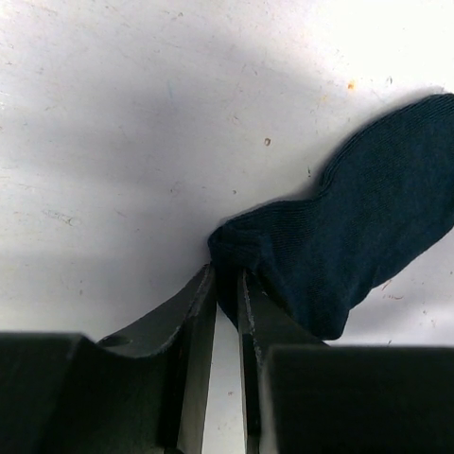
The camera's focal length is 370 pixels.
(1) Along the gripper's pointing direction, how far is the fingertip plane from the plain navy sock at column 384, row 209? (in centimetres)
Solution: 4.0 cm
(2) Is the gripper currently to the right of the plain navy sock, so that it must move left? Reply YES or NO.
Solution: NO
